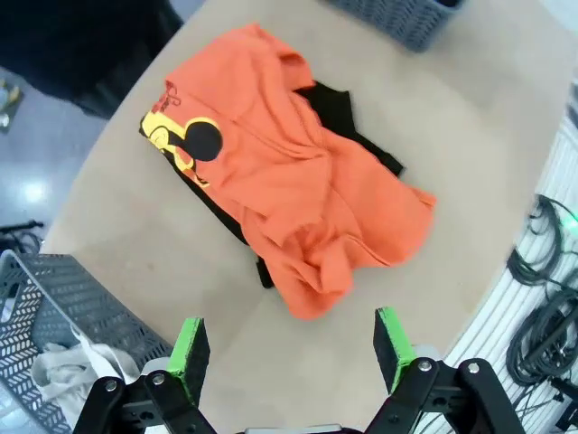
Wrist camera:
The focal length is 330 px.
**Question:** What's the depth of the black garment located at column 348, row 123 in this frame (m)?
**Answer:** It's about 0.38 meters away.

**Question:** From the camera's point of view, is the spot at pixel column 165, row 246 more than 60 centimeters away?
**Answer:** no

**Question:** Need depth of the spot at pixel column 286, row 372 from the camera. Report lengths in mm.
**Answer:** It's roughly 408 millimeters from the lens.

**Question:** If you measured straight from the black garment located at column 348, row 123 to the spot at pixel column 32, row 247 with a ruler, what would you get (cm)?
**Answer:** It's about 175 centimeters.

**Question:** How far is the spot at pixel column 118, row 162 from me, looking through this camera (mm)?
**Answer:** Its depth is about 428 millimeters.

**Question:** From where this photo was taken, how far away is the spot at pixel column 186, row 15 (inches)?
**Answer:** Roughly 54 inches.

